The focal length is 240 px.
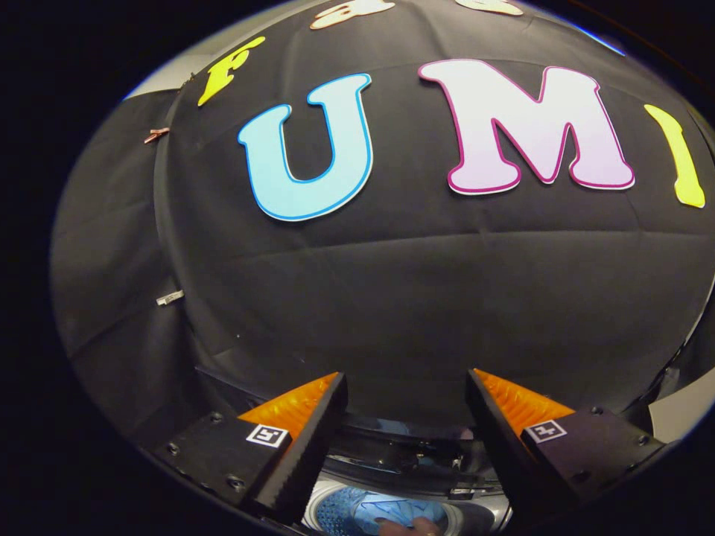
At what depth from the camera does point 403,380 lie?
466mm

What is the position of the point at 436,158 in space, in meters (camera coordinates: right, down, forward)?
(0.107, -0.189, 0.313)

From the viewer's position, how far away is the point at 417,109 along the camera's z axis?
0.295 m

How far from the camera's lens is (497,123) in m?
0.256

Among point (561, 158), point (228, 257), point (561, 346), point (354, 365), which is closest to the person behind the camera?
point (561, 158)

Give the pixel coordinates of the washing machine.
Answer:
(408,477)

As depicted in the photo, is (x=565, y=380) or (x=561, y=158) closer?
(x=561, y=158)

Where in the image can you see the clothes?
[386, 513]

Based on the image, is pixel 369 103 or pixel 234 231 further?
pixel 234 231

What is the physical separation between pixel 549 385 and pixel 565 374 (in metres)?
0.048

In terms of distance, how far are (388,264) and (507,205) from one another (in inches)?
8.54

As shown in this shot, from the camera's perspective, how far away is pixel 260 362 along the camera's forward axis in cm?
67.4

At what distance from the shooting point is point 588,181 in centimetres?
21.9

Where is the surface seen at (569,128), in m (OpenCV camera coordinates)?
(0.303, -0.261, 0.202)

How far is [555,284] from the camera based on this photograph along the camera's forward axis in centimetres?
28.8

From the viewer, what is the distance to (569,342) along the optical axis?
293 millimetres

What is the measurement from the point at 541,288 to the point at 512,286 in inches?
2.00

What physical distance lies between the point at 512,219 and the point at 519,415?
0.316 metres

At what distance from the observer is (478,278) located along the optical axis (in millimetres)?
342
